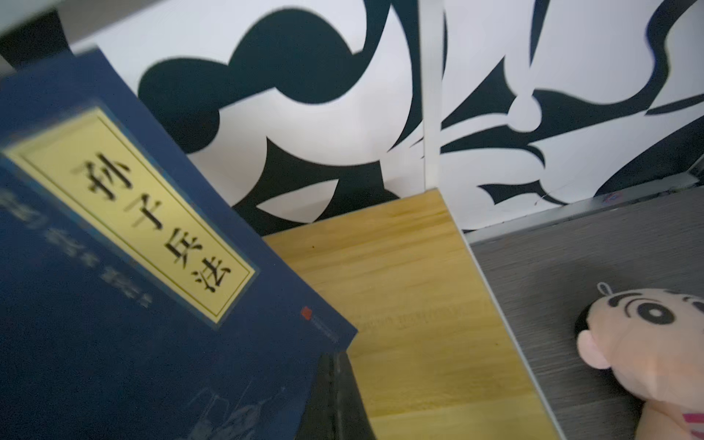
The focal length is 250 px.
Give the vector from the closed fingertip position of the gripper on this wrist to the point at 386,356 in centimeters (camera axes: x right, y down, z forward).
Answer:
(3.1, 2.6, 5.5)

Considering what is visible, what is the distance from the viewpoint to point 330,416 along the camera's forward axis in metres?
0.064

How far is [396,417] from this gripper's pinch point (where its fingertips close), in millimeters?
69

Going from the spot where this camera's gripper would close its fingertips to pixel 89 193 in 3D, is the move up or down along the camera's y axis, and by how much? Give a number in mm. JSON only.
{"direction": "up", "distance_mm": 59}

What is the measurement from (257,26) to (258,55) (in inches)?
0.78

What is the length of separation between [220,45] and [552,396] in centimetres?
46.6

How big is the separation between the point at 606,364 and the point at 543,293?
0.338 ft

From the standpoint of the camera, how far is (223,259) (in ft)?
0.357

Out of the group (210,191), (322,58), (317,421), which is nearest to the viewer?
(317,421)

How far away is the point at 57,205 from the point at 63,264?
17mm

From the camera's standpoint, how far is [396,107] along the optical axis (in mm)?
265

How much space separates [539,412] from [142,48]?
0.346 m

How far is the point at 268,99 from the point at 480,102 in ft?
0.754

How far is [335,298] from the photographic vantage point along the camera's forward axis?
0.180 m

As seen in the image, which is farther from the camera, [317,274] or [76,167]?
[317,274]

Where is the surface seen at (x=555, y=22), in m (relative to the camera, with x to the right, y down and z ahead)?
(0.202, -0.172, 0.228)

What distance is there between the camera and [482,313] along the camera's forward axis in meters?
0.149

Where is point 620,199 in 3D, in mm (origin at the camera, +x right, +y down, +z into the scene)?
(445, -34, 387)

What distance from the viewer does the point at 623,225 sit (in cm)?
35.2

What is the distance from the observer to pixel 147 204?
0.090 m

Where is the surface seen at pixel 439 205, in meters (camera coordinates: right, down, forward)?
(0.083, -0.013, 0.200)

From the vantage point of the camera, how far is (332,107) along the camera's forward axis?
256 mm

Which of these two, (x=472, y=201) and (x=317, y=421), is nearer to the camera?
(x=317, y=421)

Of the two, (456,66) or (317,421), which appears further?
(456,66)

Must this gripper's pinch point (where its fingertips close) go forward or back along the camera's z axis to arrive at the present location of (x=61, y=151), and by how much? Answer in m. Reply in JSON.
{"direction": "back", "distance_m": 0.019}

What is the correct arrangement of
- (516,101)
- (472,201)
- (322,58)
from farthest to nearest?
(472,201) → (516,101) → (322,58)

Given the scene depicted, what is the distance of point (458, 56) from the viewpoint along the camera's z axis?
23.7 centimetres
